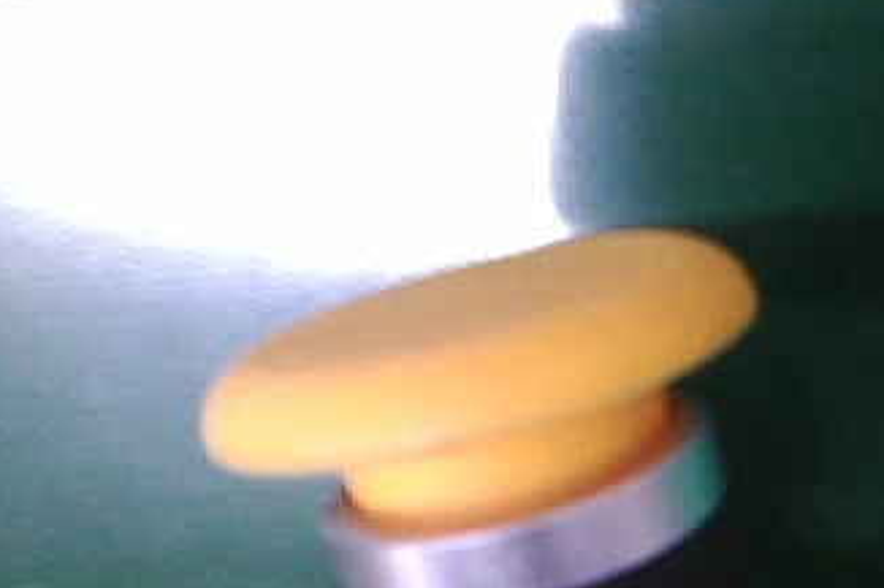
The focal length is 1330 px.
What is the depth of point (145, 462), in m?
0.140
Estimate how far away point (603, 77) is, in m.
0.131
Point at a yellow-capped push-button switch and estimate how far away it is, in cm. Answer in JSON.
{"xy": [481, 396], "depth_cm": 8.4}
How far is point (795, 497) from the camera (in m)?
0.141
